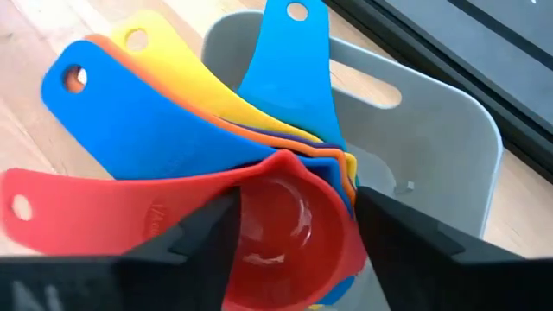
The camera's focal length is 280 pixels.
Q: which one closer to camera, the basket seen at (432, 121) or the red measuring cup seen at (276, 226)?
A: the red measuring cup
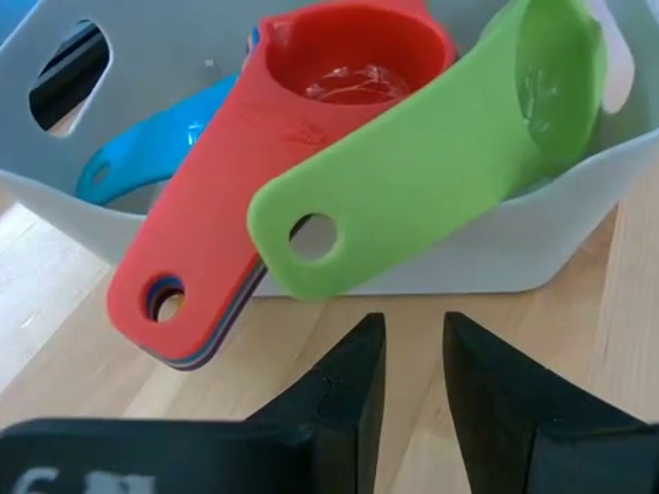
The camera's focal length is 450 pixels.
Q: which one closer to camera, the green plastic measuring cup seen at (477, 151) or the light blue plastic cup seen at (147, 144)?
A: the green plastic measuring cup
